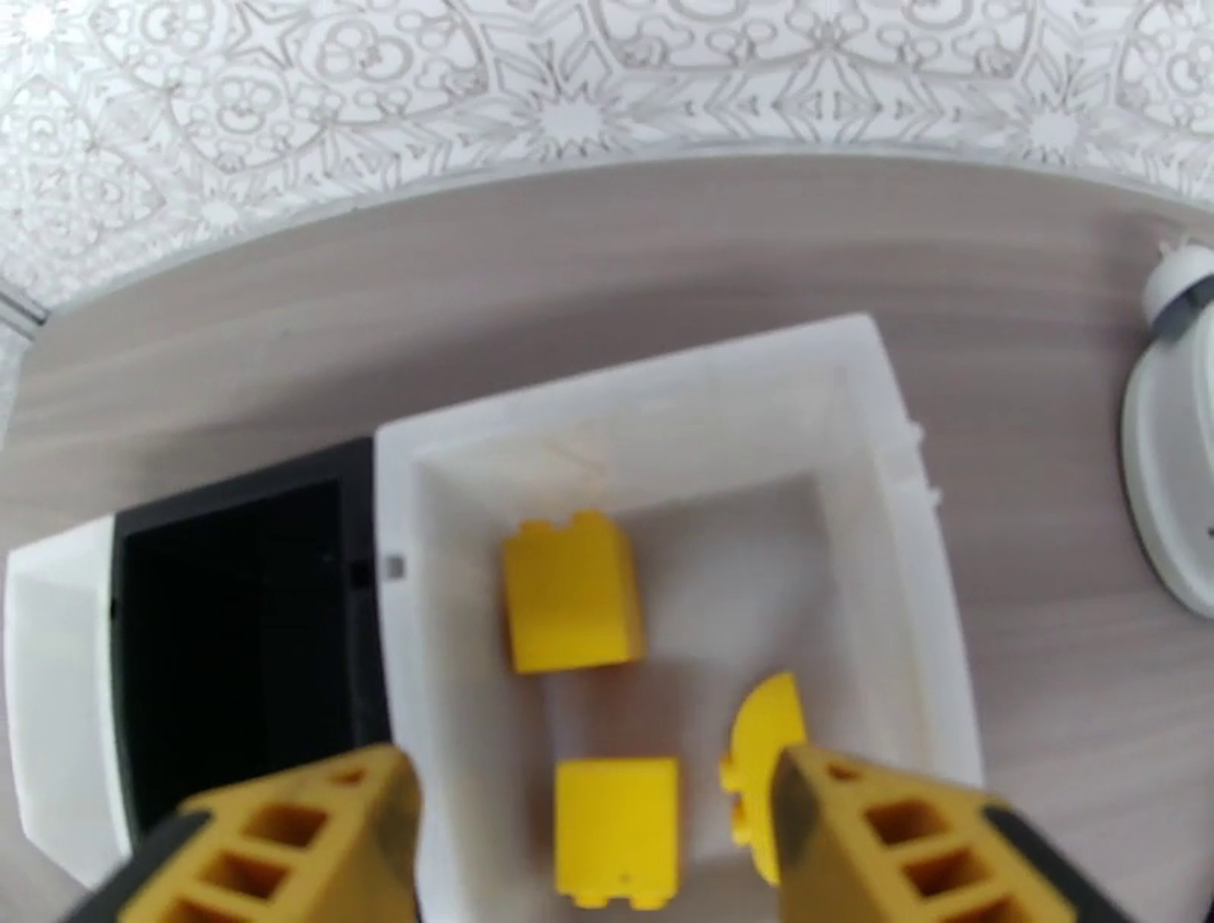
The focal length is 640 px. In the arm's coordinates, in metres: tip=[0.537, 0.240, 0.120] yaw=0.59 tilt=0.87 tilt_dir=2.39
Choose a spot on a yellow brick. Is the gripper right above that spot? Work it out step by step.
Yellow brick: pixel (616, 805)
Where the gripper would land: (696, 740)
Error right in the image ≈ -0.018 m
Error up in the image ≈ -0.016 m
Image right, in the arm's axes = (cos(yaw), sin(yaw)) = (cos(0.59), sin(0.59)) = (0.831, 0.556)
Image up, in the arm's axes = (-sin(yaw), cos(yaw)) = (-0.556, 0.831)
Move = error right × image right + error up × image up = -0.018 × (0.831, 0.556) + (-0.016) × (-0.556, 0.831) = (-0.006, -0.023) m
Goal = tip + move = (0.537, 0.240) + (-0.006, -0.023) = (0.531, 0.217) m
Length of the move = √((-0.006)² + (-0.023)²) = 0.024 m
Lined up (within 0.02 m)? 0.024 ≥ 0.02, so no
